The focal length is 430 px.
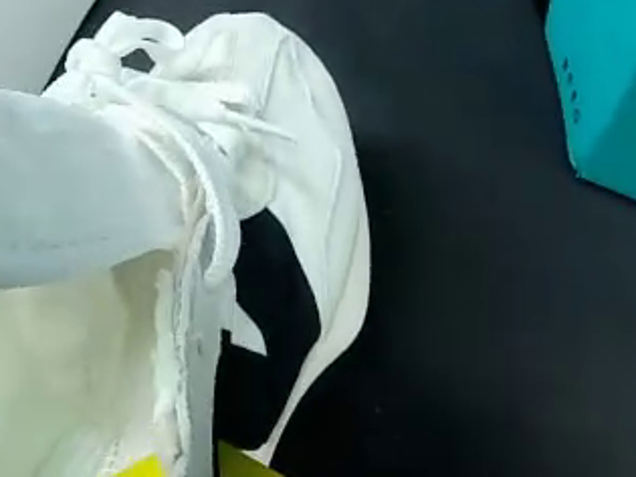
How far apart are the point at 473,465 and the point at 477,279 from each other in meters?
0.09

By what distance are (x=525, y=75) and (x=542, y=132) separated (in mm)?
48

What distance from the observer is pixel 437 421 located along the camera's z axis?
189mm

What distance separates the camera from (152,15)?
0.32 m

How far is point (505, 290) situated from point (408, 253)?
0.06 m

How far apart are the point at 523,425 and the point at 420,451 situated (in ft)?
0.18

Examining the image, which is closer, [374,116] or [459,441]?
[459,441]

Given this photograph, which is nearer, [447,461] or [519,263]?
[447,461]

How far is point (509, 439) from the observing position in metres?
0.18

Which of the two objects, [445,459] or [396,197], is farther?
[396,197]

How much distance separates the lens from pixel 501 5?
0.29 meters

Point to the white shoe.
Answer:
[138, 320]

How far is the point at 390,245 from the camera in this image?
0.22 meters

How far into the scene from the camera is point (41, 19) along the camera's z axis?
28.0 centimetres

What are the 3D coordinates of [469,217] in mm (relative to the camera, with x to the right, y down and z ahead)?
(84, -13, 226)

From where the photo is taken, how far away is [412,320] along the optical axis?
20.9cm

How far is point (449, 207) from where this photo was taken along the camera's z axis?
0.23 m

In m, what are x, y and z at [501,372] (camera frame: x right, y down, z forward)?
(0.096, 0.062, 0.195)
